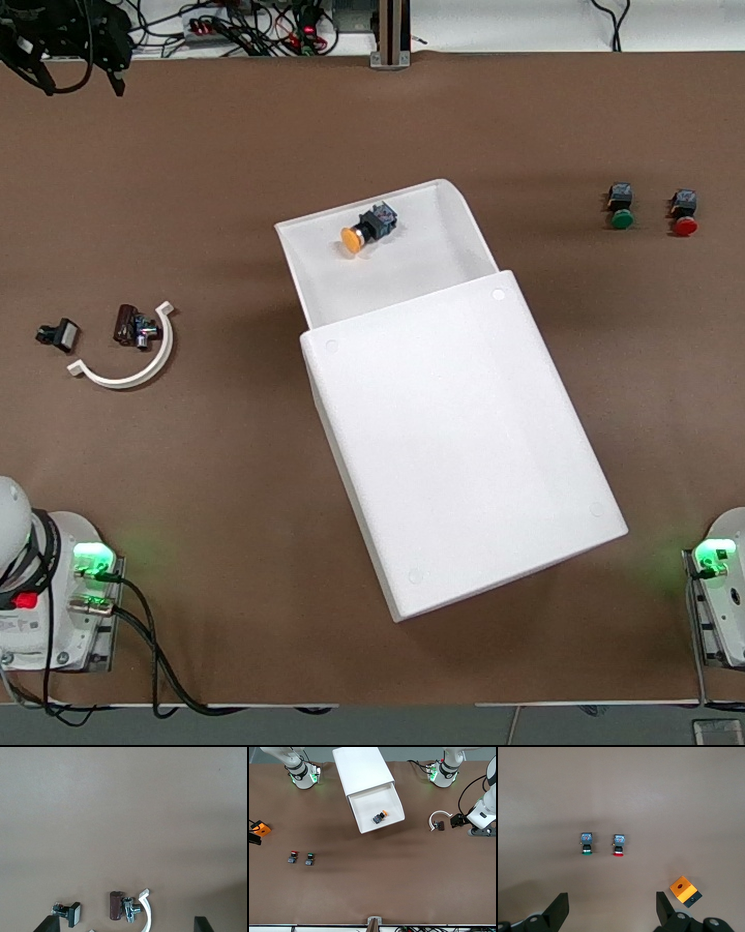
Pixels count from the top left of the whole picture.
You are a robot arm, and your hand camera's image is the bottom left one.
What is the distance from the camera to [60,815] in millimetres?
512

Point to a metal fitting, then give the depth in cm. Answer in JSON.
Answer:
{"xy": [130, 910], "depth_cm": 52.4}

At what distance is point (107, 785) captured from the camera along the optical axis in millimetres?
490

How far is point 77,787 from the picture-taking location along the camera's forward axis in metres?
0.50

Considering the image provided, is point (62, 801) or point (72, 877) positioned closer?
point (62, 801)

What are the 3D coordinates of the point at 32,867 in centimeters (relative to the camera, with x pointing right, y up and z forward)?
(-21.0, -6.5, 54.2)

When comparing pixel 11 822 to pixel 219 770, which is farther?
pixel 11 822

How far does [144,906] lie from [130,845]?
14.2cm

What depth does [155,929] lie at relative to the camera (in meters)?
0.55

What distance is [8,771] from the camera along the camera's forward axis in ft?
1.65

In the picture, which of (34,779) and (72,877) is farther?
(72,877)

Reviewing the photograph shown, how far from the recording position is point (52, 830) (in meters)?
0.52

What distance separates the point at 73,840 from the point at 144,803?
17.8cm

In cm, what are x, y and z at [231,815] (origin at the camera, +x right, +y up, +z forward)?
(23.6, 5.2, 47.7)

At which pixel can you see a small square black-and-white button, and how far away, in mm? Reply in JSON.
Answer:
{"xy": [71, 914], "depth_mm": 526}

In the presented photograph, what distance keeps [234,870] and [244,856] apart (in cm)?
4.0

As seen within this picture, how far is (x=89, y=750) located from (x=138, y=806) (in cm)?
15.2

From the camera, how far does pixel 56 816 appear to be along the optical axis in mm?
514

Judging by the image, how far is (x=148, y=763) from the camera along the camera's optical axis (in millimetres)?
473
